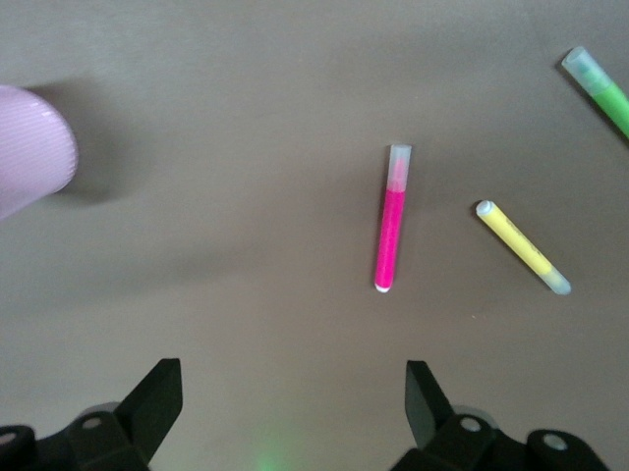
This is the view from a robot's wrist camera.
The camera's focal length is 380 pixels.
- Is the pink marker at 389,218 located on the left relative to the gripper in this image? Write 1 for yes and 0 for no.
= 0
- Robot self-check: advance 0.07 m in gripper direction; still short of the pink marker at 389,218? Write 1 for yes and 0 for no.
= 1
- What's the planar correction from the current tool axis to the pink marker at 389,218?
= 0.071 m right, 0.066 m up
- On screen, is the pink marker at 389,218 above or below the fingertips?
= above
